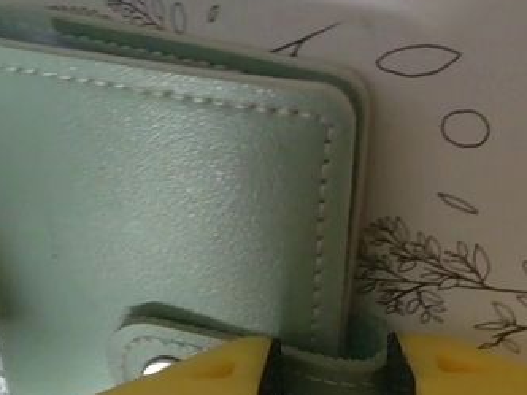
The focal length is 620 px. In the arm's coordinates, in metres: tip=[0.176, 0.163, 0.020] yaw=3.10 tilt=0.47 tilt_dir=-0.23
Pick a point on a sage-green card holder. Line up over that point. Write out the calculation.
Sage-green card holder: pixel (162, 183)
Spot straight below the gripper: (336, 362)
Gap right in the image ≈ -0.024 m
Gap up in the image ≈ 0.028 m
Image right, in the arm's axes = (cos(yaw), sin(yaw)) = (cos(3.10), sin(3.10)) = (-0.999, 0.042)
Image up, in the arm's axes = (-sin(yaw), cos(yaw)) = (-0.042, -0.999)
Move = gap right · image right + gap up · image up = -0.024 · (-0.999, 0.042) + 0.028 · (-0.042, -0.999) = (0.023, -0.029) m
New position = tip + move = (0.176, 0.163) + (0.023, -0.029) = (0.199, 0.134) m
Distance to move = √(0.023² + (-0.029)²) = 0.037 m
Already lined up (within 0.02 m)? 0.037 ≥ 0.02, so no
